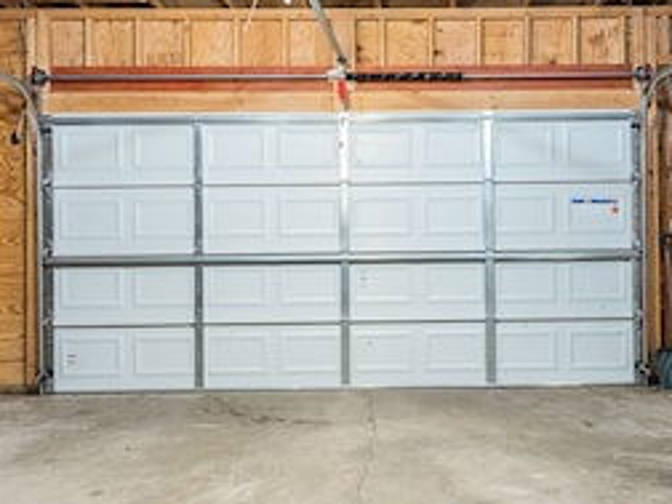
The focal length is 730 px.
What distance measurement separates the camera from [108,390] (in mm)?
6588

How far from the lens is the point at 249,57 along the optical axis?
6.47 metres

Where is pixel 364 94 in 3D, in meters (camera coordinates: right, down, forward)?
(0.27, -1.38, 6.33)

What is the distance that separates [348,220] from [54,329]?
105 inches

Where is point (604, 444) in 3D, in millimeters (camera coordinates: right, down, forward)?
(1675, 1181, 4432)

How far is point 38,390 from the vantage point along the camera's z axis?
6576mm

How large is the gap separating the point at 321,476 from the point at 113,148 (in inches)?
148

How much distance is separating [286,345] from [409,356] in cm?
106

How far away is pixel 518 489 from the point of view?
3.71 m

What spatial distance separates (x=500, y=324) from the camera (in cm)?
624

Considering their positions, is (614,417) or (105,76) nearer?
(614,417)

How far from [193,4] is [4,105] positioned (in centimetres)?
203

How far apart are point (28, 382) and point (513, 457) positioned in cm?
435

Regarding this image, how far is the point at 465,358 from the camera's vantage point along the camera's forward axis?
20.6 ft

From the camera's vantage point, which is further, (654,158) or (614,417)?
(654,158)

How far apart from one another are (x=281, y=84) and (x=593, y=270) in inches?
124

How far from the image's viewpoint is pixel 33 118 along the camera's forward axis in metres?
6.58

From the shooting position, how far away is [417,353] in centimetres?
635

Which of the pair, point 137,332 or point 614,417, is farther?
point 137,332

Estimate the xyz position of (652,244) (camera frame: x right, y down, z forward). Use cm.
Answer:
(278, -8, 612)

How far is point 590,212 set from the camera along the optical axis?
242 inches
